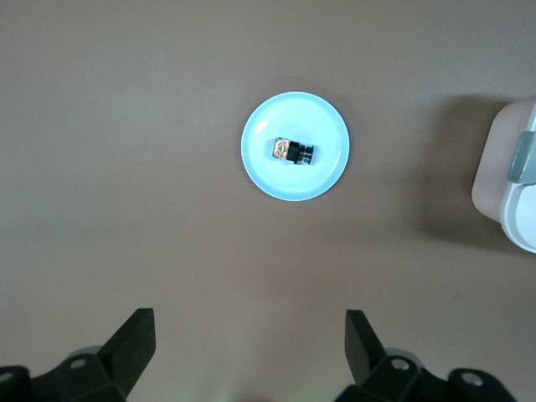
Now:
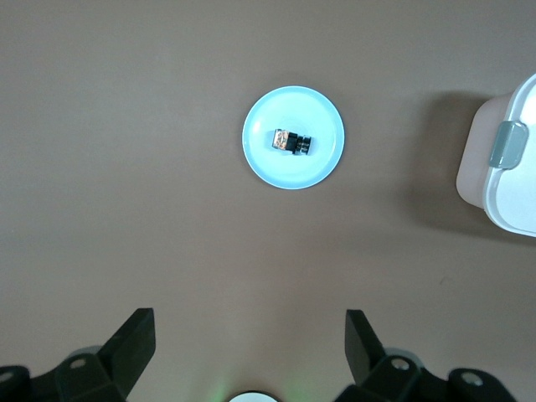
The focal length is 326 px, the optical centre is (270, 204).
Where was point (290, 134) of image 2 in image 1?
[291, 143]
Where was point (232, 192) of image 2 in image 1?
[232, 203]
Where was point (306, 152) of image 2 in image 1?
[308, 161]
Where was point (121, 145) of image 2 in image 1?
[117, 155]
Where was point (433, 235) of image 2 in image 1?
[446, 249]
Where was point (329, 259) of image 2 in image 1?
[334, 272]
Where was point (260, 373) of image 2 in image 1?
[262, 388]
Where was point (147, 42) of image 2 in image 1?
[142, 47]
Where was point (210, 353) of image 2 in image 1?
[212, 365]
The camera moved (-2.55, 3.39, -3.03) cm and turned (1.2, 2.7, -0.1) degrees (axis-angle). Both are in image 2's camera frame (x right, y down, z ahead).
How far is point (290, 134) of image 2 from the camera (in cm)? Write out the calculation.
In image 1: (291, 143)
Lens distortion: small
Corrected for the turn = (291, 143) rotated by (-1.2, -2.7, 0.1) degrees = (276, 150)
Parallax in y = 150 - 134 = 16 px
Pixels from centre = 150 - 204 = -54 px
Depth = (focal length * move down - pixels from centre * move ahead) / parallax = (326 * 3.39 - (-54) * (-3.03)) / 16 = (1105.14 - 163.62) / 16 = 941.52 / 16 = 58.8 cm
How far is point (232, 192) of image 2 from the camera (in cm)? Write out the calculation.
In image 1: (232, 203)
Lens distortion: small
Corrected for the turn = (232, 203) rotated by (-1.2, -2.7, 0.1) degrees = (216, 210)
Parallax in y = 210 - 192 = 18 px
Pixels from centre = 210 - 204 = 6 px
Depth = (focal length * move down - pixels from centre * move ahead) / parallax = (326 * 3.39 - 6 * (-3.03)) / 18 = (1105.14 - (-18.18)) / 18 = 1123.32 / 18 = 62.4 cm
